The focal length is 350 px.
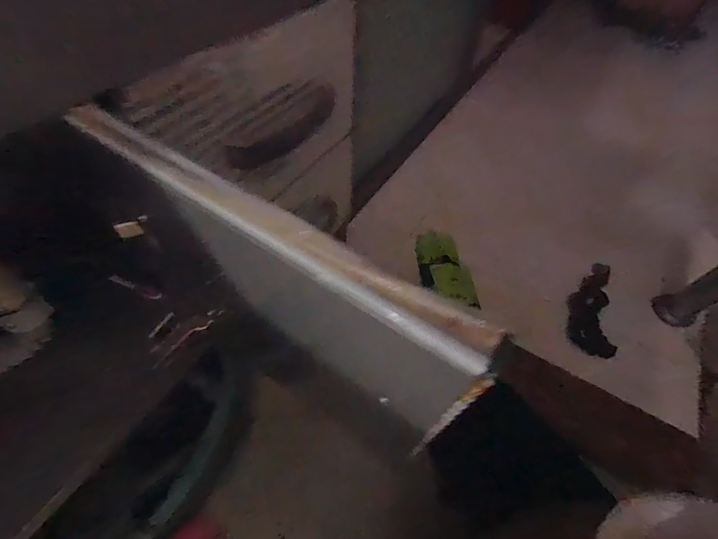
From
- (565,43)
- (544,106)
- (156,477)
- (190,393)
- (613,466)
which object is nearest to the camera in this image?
(156,477)

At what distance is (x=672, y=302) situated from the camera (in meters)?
0.835

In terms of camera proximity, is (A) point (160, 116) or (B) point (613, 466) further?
(B) point (613, 466)

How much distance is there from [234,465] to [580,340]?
80.3 cm

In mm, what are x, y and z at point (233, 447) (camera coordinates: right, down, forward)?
(-212, 302, 595)

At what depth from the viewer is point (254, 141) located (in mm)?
292

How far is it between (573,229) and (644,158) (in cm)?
28.5

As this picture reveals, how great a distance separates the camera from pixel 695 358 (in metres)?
0.761

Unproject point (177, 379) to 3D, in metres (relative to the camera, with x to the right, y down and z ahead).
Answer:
(-0.289, 0.175, 0.557)

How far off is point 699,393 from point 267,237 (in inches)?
39.57

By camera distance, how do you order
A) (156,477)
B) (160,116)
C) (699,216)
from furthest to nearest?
(699,216) → (156,477) → (160,116)

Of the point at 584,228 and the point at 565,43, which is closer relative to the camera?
the point at 565,43

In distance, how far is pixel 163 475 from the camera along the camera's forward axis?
49.9 cm

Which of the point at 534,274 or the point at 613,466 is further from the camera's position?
the point at 534,274

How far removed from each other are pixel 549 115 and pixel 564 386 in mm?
807

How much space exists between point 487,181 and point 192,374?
99.0cm

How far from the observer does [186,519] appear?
0.506 meters

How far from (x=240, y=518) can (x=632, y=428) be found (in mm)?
757

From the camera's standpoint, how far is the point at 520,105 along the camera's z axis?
1.105 metres

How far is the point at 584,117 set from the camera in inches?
39.29

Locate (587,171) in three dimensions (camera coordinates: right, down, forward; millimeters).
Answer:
(684, -294, 1050)

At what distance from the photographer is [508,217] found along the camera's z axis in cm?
110.9

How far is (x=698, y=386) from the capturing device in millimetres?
745
